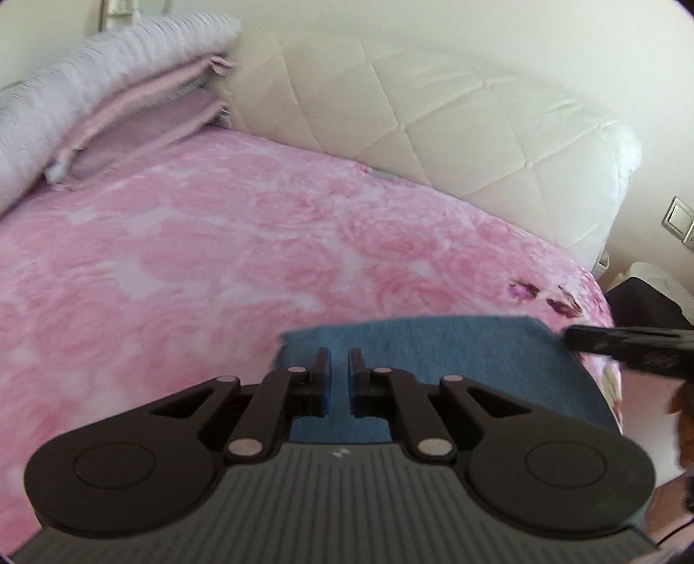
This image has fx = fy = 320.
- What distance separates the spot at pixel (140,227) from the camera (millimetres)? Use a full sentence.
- Along the camera's viewing axis, the spot at pixel (140,227) is 332 millimetres out.
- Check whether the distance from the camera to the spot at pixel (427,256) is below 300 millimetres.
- no
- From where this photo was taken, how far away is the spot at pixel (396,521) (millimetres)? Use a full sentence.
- In this image, the depth of the spot at pixel (396,521) is roughly 41 millimetres.
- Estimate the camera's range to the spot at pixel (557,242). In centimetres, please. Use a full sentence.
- The distance between the lens and the spot at pixel (557,242) is 45.0 centimetres.
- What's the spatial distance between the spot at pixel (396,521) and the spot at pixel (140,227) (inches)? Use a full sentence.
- The distance of the spot at pixel (396,521) from the spot at pixel (140,227) is about 15.8 inches.
